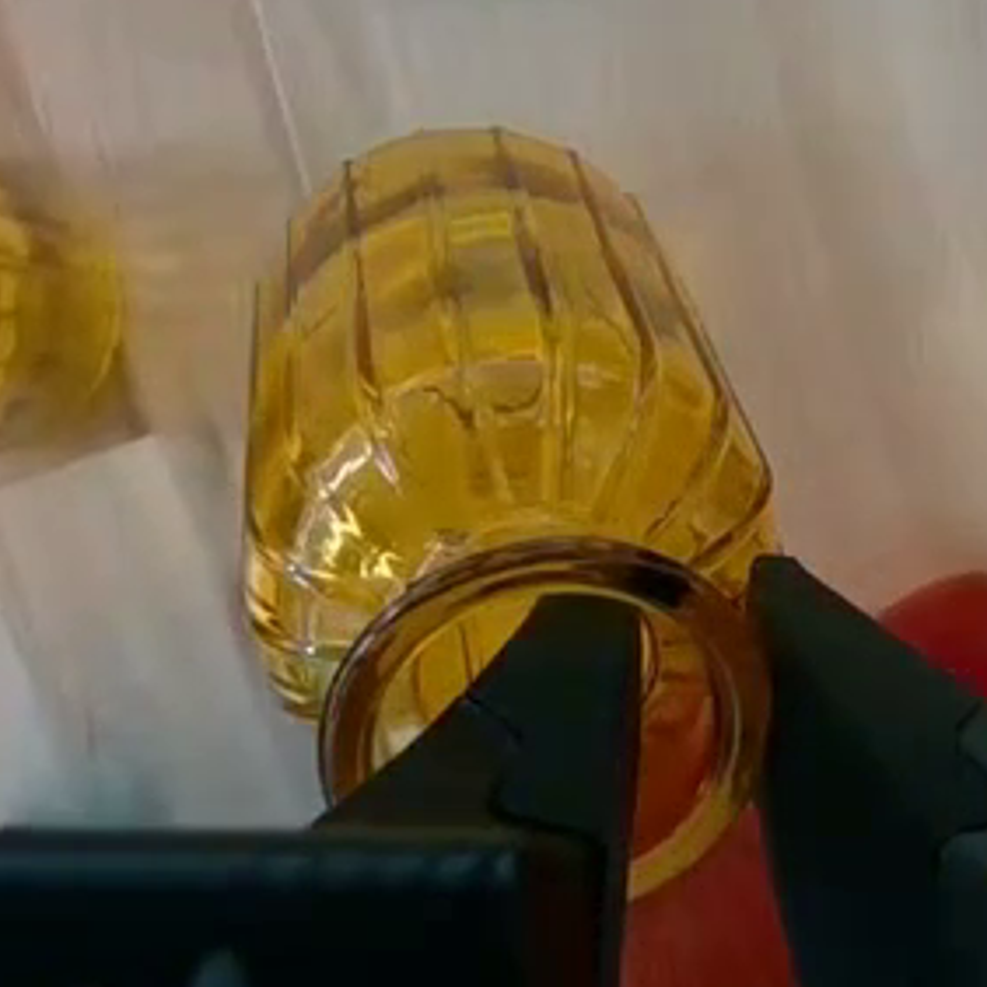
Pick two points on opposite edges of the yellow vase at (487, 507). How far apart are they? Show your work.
Physical size ≈ 5.2 cm
Opposite edges: (245, 498), (769, 518)
Size in the image = √((769 − 245)² + (518 − 498)²) = 524 px
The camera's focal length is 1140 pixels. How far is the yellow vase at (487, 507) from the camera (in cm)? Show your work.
Depth = focal length × physical size / size in the image = 1140 × 5.2 / 524 = 11.3 cm
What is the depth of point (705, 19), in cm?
20.7
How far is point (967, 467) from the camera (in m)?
0.216
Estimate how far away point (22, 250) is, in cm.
19.1
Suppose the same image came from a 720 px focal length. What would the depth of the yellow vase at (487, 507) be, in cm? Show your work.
Depth = focal length × physical size / size in the image = 720 × 5.2 / 524 = 7.1 cm
